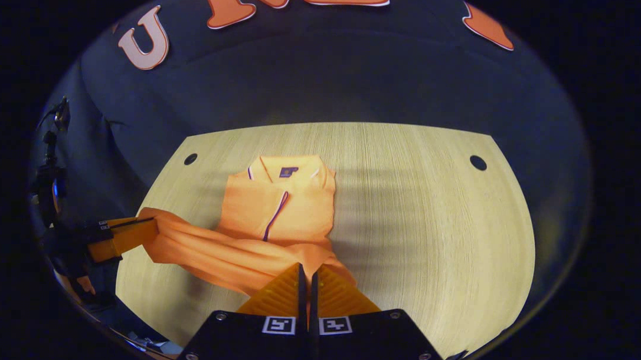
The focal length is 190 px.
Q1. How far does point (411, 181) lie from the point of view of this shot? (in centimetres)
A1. 35.3

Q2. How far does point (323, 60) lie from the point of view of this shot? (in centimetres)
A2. 32.3

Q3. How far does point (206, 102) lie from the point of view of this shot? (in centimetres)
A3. 45.5

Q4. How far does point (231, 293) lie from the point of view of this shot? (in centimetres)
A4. 23.2

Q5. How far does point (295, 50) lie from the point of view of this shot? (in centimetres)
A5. 30.2

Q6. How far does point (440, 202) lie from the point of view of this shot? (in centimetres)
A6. 31.0

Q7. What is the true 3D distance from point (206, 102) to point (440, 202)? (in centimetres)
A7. 67.0

